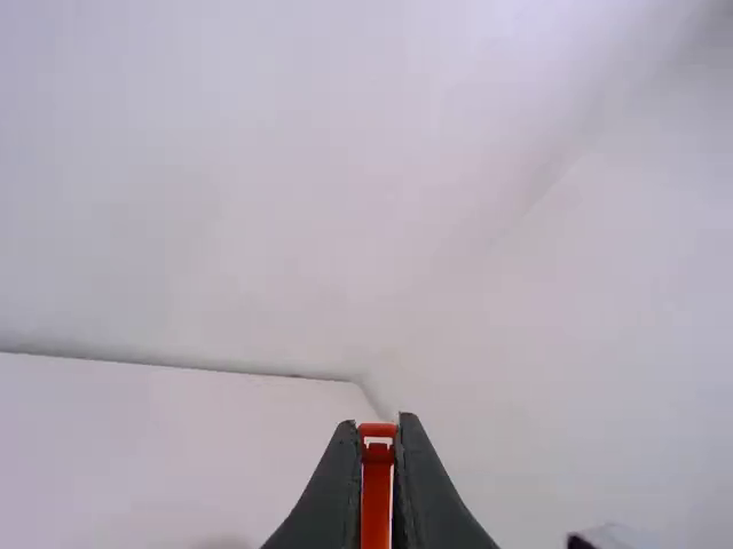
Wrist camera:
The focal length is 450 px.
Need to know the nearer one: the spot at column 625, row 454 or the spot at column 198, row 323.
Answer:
The spot at column 198, row 323
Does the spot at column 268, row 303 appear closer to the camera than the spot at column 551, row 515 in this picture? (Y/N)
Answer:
Y
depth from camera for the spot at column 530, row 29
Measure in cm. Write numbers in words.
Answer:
Sixty-three centimetres
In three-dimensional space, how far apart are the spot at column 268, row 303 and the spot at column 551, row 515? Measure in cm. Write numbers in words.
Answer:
Sixty-six centimetres
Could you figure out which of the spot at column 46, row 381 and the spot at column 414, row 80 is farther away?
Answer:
The spot at column 414, row 80
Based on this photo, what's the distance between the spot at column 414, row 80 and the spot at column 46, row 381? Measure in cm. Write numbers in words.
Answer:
Fifty-six centimetres
